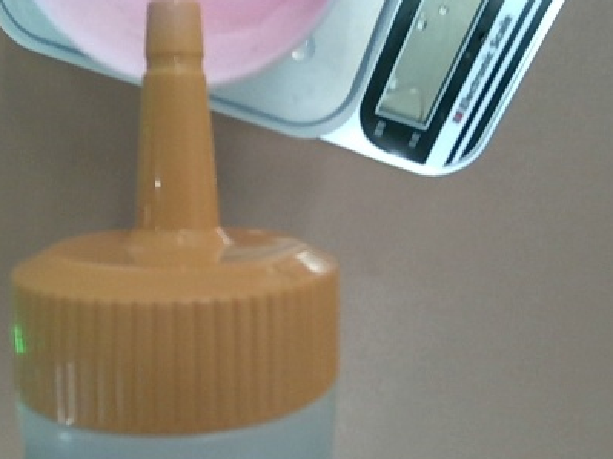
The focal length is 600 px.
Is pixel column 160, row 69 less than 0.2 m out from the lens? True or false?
true
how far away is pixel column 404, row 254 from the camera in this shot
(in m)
Somewhere near 0.291 m.
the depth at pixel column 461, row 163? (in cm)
The depth is 24.5 cm.
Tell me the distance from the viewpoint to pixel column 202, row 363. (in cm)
Approximately 6.9 cm.
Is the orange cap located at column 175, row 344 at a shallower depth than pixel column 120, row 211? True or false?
true
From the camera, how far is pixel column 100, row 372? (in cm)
Approximately 6.9 cm.
